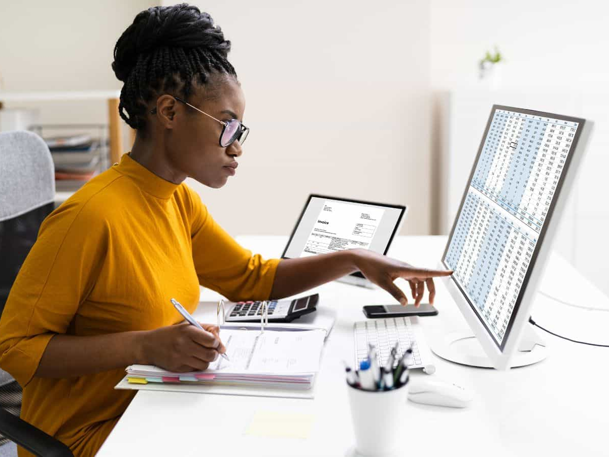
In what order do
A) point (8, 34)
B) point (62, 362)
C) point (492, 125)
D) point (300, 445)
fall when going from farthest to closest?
point (8, 34) → point (492, 125) → point (62, 362) → point (300, 445)

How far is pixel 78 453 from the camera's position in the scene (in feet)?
3.74

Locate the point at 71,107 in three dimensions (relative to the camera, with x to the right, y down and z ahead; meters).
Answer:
(-1.04, -0.54, 3.10)

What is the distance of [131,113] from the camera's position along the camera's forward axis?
4.21ft

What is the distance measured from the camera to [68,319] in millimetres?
1138

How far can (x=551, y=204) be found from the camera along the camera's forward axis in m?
0.96

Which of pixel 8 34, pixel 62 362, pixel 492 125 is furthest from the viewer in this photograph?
pixel 8 34

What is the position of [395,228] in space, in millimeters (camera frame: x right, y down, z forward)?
(210, 1, 1609)

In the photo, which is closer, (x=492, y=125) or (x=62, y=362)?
(x=62, y=362)

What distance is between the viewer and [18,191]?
58.3 inches

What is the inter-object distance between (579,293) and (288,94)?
5.87 feet

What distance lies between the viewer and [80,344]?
3.66ft

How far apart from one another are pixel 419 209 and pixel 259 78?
93 cm

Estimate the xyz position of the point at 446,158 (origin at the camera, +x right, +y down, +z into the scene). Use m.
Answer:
(0.63, -0.31, 3.10)

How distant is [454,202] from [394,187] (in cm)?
28

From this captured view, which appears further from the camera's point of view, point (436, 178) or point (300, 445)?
point (436, 178)

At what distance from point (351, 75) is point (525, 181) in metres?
2.07

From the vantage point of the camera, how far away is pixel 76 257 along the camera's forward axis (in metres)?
1.11

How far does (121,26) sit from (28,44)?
1.38 feet

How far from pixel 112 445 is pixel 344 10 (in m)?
2.45

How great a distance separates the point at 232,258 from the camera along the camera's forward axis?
62.1 inches

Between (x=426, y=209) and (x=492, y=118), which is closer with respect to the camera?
(x=492, y=118)

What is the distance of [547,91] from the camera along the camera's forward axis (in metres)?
2.96
